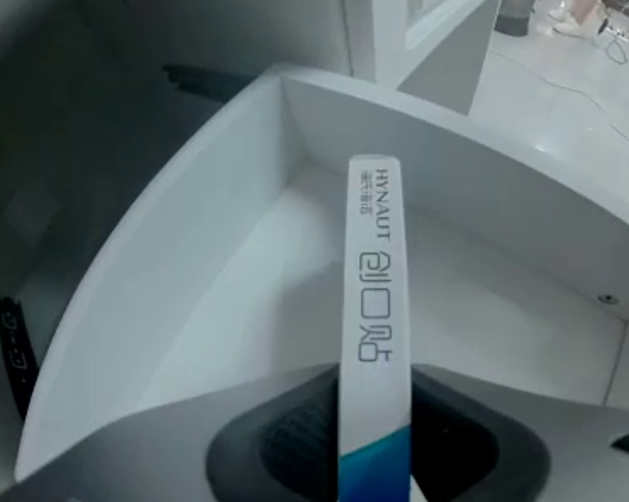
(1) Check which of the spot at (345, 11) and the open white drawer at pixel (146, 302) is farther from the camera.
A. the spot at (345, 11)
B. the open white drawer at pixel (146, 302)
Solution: B
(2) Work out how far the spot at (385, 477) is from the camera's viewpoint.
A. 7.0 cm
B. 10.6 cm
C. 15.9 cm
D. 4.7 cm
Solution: A
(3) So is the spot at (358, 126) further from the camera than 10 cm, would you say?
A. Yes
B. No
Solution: A
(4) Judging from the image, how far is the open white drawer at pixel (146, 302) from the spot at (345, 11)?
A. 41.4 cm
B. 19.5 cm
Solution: B
